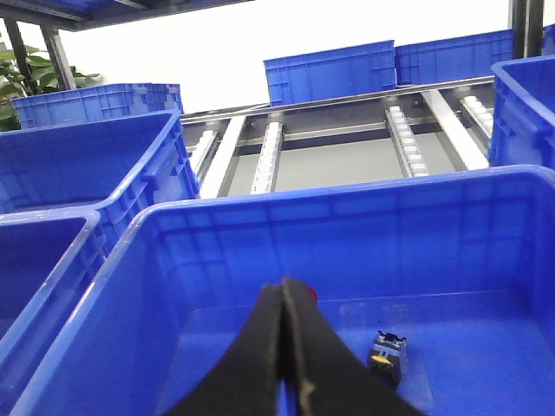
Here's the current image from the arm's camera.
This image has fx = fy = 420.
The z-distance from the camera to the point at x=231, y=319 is 521 mm.
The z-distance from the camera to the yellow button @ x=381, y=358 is 406 mm.
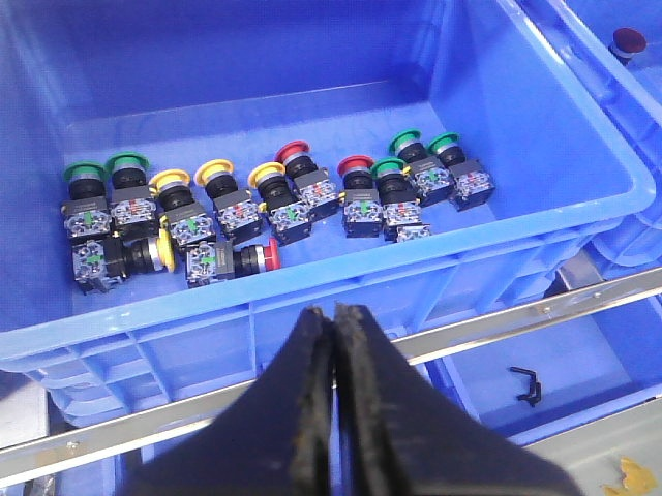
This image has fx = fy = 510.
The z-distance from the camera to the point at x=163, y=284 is 434 mm.
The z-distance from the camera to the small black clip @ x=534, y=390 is 969 mm.
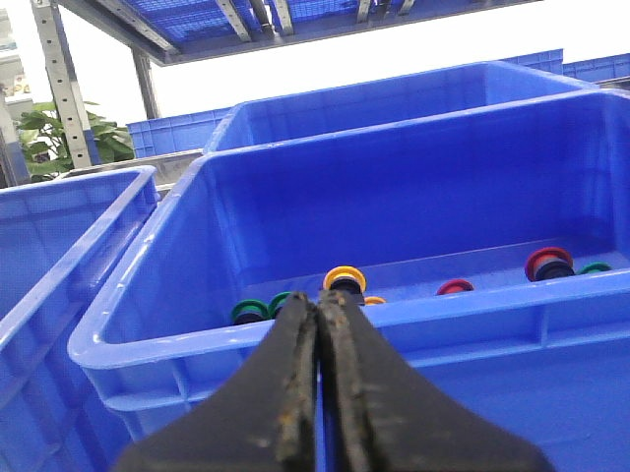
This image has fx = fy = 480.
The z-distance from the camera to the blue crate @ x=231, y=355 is 210 mm.
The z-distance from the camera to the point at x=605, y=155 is 491 mm.
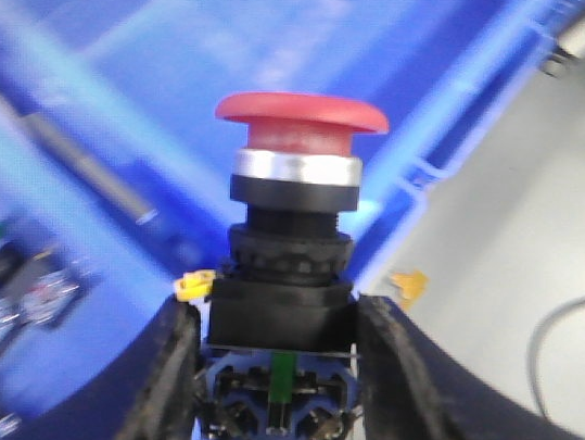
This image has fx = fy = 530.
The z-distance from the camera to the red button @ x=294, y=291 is 111 mm.
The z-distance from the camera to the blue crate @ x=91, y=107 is 255 mm.
